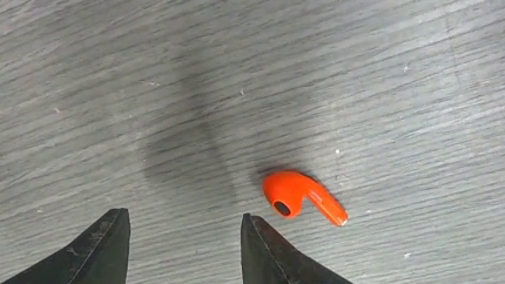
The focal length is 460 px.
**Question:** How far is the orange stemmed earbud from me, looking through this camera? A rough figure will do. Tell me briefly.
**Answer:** 0.16 meters.

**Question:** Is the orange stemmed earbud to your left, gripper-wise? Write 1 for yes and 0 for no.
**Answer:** 0

